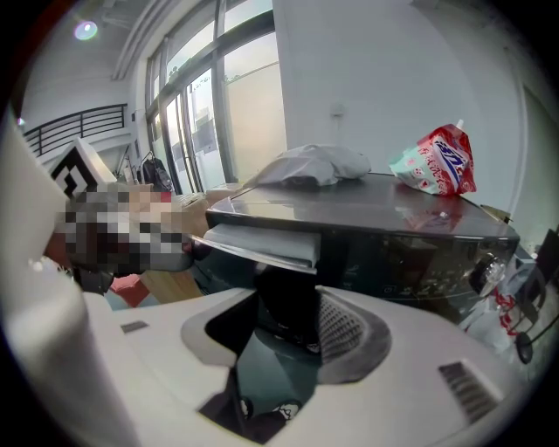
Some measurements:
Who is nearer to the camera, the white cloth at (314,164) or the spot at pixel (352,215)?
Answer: The spot at pixel (352,215).
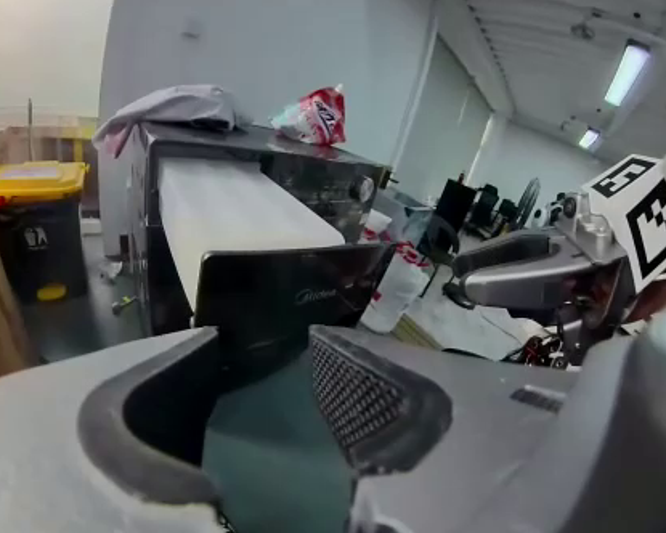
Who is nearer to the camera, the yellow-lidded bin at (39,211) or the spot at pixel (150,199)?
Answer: The spot at pixel (150,199).
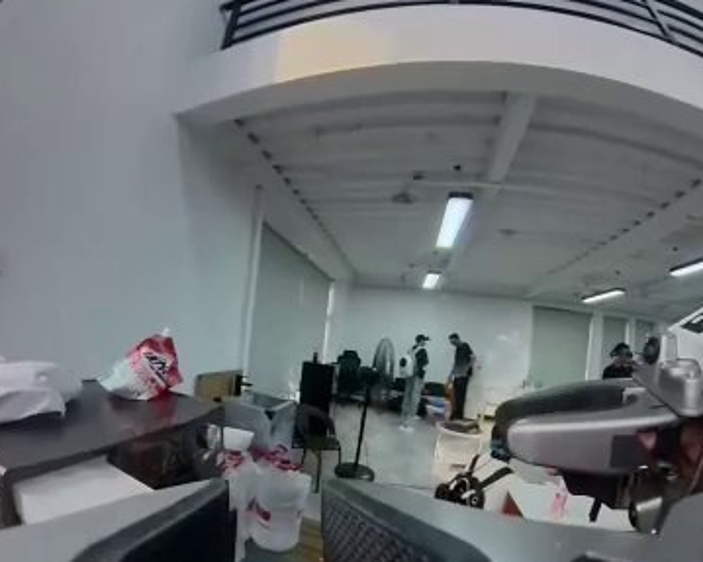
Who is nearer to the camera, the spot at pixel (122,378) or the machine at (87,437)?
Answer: The machine at (87,437).
